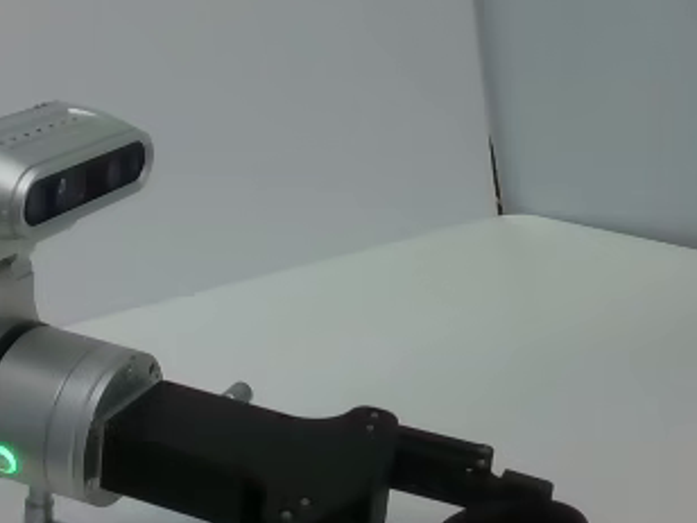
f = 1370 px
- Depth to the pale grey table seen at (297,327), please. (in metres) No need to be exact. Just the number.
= 0.83
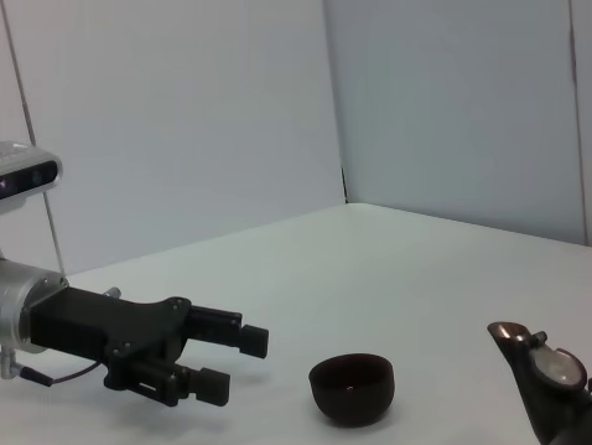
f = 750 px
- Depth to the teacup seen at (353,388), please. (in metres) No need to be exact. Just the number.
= 0.47
